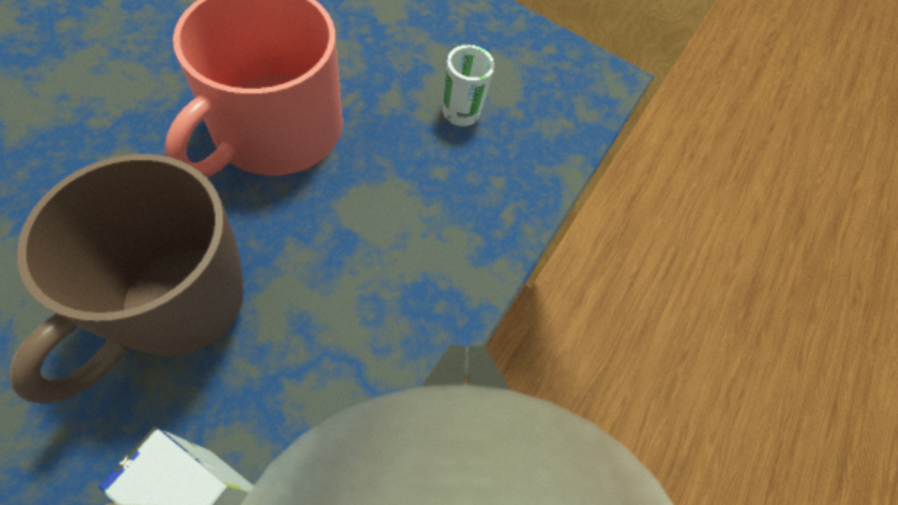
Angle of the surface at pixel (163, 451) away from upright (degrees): 90
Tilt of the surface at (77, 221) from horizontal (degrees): 87
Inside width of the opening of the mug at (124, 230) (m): 0.072
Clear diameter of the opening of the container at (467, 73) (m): 0.027
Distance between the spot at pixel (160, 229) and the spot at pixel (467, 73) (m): 0.213
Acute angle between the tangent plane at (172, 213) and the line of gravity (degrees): 6
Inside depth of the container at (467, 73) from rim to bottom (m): 0.044
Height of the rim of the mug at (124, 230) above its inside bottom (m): 0.081
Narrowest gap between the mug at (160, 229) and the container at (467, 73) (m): 0.161
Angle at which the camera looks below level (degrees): 64
